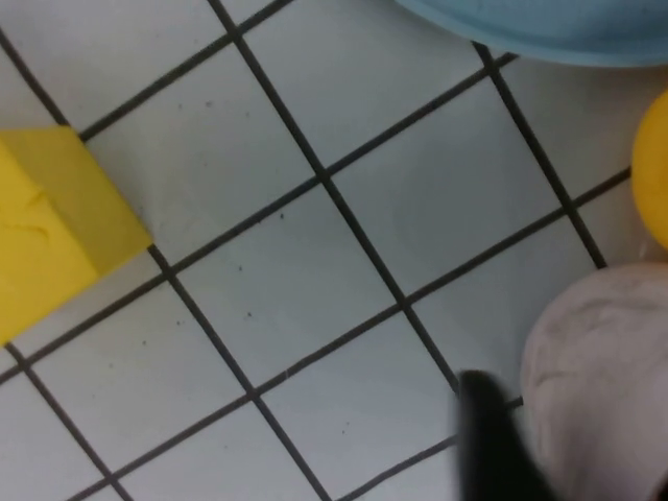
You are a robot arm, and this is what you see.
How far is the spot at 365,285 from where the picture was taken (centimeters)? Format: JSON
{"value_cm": 18}

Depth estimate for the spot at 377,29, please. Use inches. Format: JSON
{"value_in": 7}

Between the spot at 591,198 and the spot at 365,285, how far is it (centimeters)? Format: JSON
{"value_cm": 7}

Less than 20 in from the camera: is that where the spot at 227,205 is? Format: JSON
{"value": true}

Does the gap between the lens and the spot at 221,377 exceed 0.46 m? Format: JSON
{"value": false}

